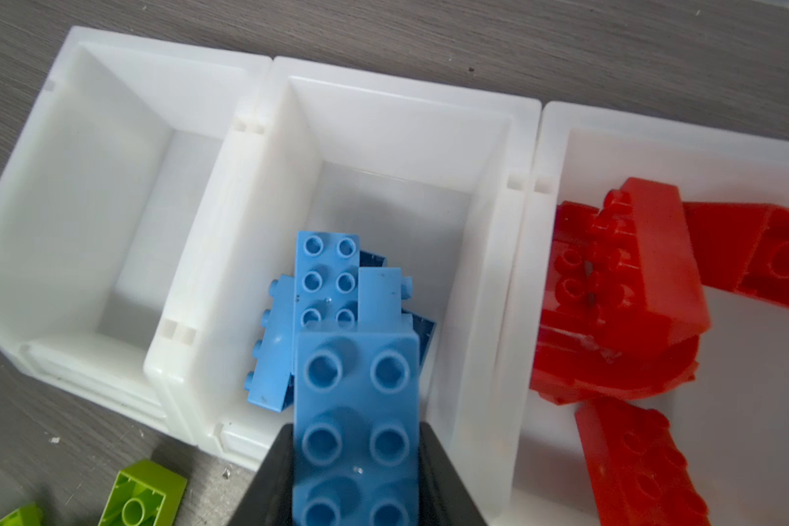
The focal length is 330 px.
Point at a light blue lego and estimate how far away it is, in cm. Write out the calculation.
Position in the image: (355, 492)
Opposite edges: (295, 404), (418, 405)
Size in the image = sqrt((418 - 295)**2 + (405 - 404)**2) = 123 px
True size ~ 3.0 cm
Distance from the camera = focal length * true size / size in the image = 330 * 3.0 / 123 = 8.0 cm
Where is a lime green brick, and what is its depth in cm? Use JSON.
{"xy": [146, 494], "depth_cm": 17.8}
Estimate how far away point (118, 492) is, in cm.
18.0
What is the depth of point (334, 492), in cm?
7.6
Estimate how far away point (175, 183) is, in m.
0.238
